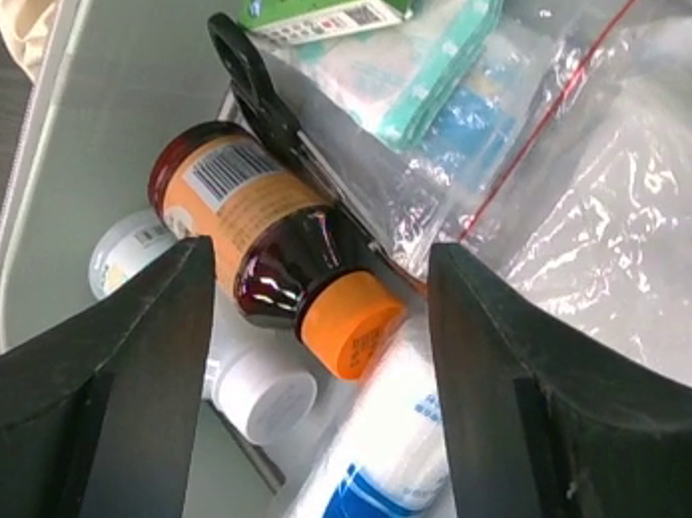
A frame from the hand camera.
What's the brown bottle @ <290, 254>'s width (m)?
Answer: 0.041 meters
To grasp the orange cap @ <351, 313>, what opening width is needed (m)?
Answer: 0.027 meters
If I'm looking through this camera, how far away is the orange cap @ <351, 313> (m)?
Answer: 0.219 meters
